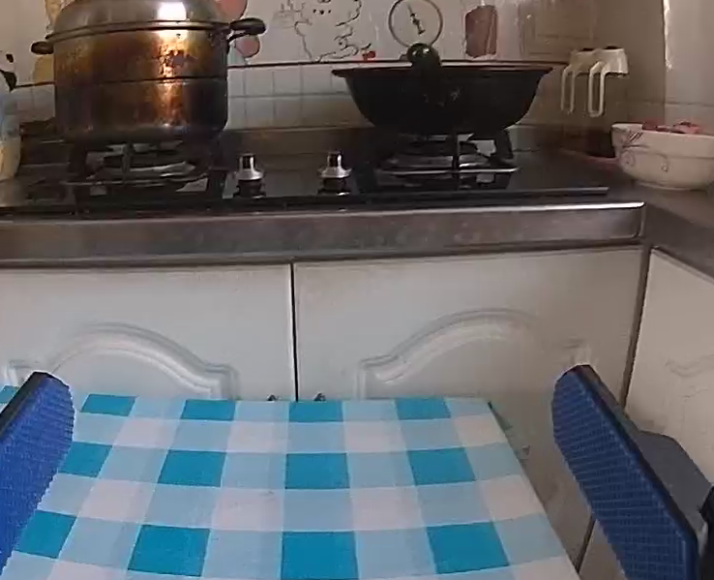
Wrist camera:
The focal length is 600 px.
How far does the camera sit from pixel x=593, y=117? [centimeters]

91.7 cm

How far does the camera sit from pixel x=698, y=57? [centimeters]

84.6 cm

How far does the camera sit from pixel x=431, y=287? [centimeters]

63.4 cm

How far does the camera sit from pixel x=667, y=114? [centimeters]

87.1 cm

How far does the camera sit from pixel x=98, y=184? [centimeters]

72.4 cm

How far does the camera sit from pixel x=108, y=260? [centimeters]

57.3 cm

